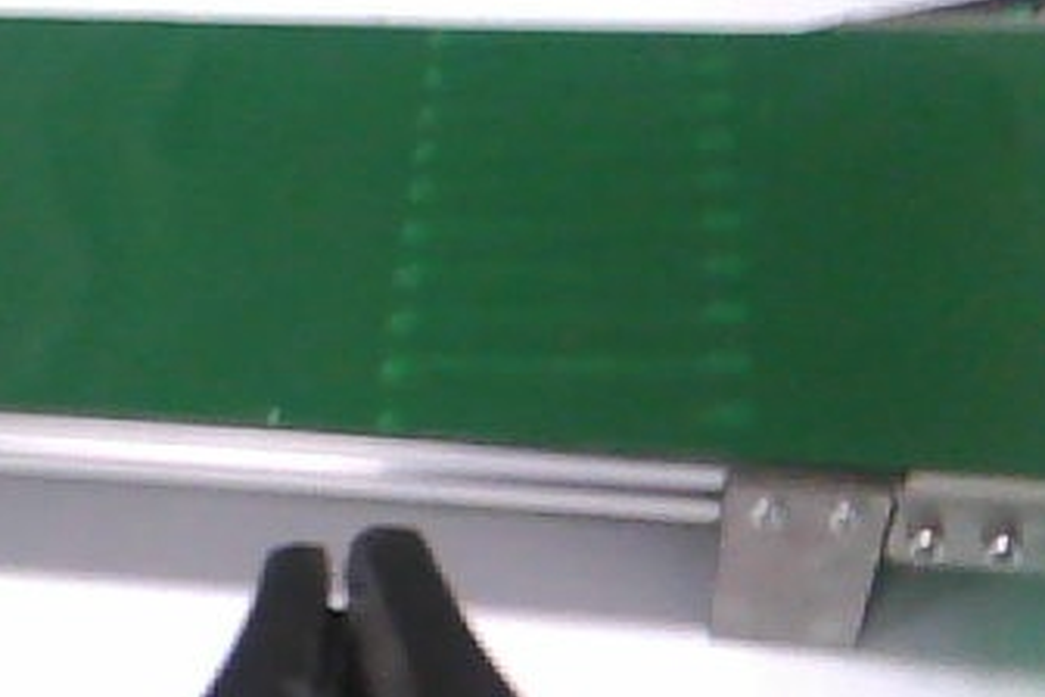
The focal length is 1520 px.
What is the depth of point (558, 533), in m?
0.382
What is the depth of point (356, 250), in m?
0.364
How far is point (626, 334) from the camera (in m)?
0.340
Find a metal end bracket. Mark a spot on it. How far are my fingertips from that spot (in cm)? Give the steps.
Where the fingertips would meet: at (363, 655), depth ≈ 11.7 cm
Metal end bracket: at (803, 552), depth ≈ 32.4 cm
Ahead = object depth - fingertip depth = 32.4 - 11.7 = 20.7 cm
Right of the fingertips ≈ 9.5 cm
Down from the fingertips ≈ 3.4 cm
Straight-line distance = √(ahead² + right² + down²) = √(20.7² + 9.5² + 3.4²) = 23.0 cm
